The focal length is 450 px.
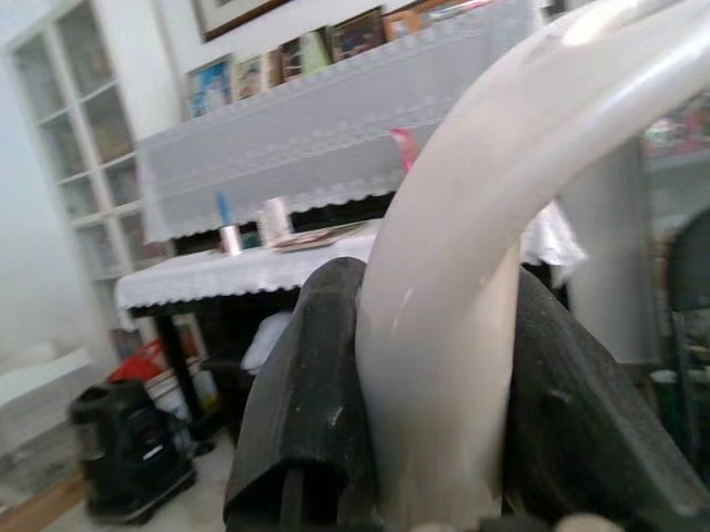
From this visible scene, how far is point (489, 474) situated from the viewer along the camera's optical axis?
64 mm

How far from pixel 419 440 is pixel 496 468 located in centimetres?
1.3

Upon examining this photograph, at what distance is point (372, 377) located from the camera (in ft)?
0.202

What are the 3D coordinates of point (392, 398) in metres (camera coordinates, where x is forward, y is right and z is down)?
(0.061, 0.005, 0.019)

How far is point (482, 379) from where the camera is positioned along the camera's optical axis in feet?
0.197

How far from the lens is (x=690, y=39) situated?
0.225ft

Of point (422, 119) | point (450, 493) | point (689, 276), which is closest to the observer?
point (450, 493)

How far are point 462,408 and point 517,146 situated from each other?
4.1 centimetres

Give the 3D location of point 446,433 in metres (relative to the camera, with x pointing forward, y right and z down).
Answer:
(0.061, 0.012, 0.024)

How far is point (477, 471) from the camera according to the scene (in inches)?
2.49

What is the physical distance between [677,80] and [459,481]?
0.068 m

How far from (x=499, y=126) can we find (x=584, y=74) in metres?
0.014

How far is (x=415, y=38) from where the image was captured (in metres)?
1.113

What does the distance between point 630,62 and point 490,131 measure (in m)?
0.022

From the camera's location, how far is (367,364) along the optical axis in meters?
0.062

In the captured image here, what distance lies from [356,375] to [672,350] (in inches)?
38.78

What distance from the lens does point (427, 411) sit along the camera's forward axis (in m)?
0.060

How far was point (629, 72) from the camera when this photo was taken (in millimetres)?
67

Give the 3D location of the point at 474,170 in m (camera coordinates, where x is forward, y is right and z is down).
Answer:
(0.075, 0.020, -0.015)

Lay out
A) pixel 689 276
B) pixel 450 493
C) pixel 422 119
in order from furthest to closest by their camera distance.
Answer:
pixel 422 119
pixel 689 276
pixel 450 493

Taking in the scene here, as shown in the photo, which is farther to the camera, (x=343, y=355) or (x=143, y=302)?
(x=143, y=302)

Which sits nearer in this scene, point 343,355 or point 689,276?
point 343,355
